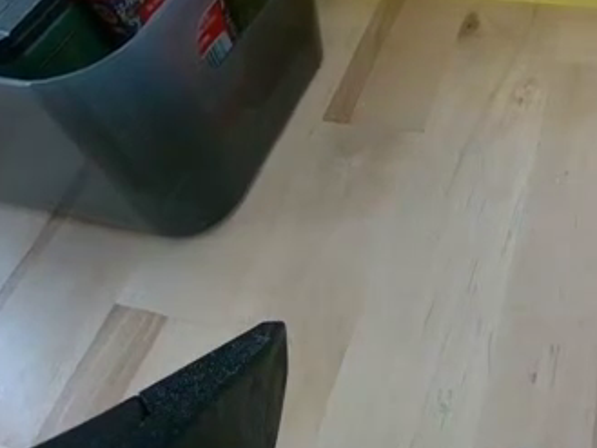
Is it more than 40 cm from the camera to the spot at pixel (48, 55)? Write 1 for yes and 0 for no.
0

Please tell me the depth of the spot at pixel (394, 345) as seen from the camera. Answer in a sentence.
The camera sees the spot at pixel (394, 345) at a depth of 17.8 cm.

Based on this photo, what's the distance between the spot at pixel (547, 418) and the spot at pixel (394, 345)? Answer in a sentence.
Measured point to point, the spot at pixel (547, 418) and the spot at pixel (394, 345) are 4.9 cm apart.

